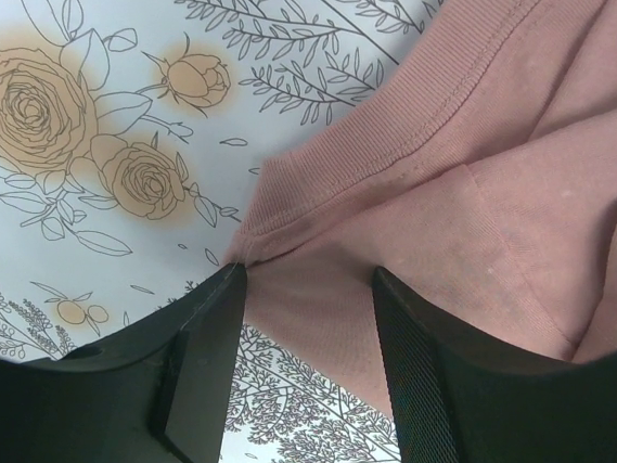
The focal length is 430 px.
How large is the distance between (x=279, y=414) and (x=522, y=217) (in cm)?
12.6

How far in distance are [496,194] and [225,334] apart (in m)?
0.094

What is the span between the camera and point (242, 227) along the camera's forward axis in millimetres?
146

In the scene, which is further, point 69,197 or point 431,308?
point 69,197

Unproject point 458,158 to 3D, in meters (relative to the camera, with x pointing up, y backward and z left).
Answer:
(0.023, -0.132, -0.047)

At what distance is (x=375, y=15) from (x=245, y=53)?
0.039 m

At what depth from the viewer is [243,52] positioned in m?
0.125

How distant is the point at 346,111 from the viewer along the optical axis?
0.429 feet

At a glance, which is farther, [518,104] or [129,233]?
[129,233]

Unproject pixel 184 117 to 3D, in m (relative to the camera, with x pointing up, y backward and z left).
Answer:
(0.036, -0.134, 0.039)

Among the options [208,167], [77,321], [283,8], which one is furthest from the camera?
[77,321]

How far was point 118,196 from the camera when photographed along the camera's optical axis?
0.147m

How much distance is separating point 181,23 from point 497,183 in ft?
0.353

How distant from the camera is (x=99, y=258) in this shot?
0.517 ft

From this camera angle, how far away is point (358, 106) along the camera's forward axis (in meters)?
0.129

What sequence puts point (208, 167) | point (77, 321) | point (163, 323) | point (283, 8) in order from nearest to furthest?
point (163, 323), point (283, 8), point (208, 167), point (77, 321)

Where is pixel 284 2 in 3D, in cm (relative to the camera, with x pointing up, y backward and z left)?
(6.5, -11.9, 0.7)

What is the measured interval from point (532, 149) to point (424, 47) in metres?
0.045

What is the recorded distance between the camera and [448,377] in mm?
68

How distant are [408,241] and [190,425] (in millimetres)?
88

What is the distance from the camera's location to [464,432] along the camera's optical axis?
6.1cm

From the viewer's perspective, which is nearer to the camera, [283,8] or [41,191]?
[283,8]

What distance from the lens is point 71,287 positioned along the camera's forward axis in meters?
0.164
